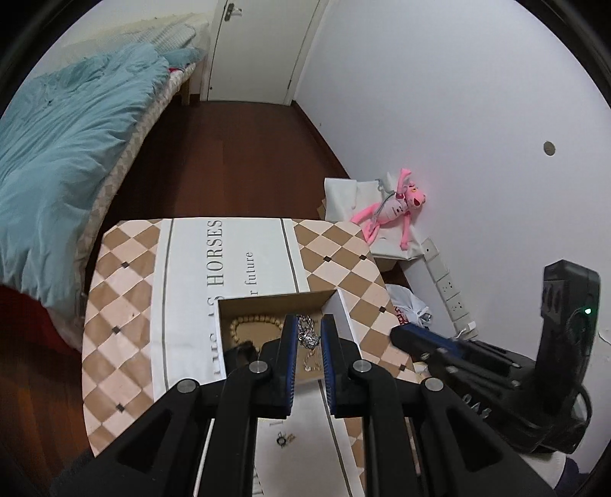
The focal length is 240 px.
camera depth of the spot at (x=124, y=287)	302 mm
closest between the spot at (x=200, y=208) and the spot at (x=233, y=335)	The spot at (x=233, y=335)
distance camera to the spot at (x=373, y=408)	57 mm
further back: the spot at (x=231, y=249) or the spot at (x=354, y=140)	The spot at (x=354, y=140)
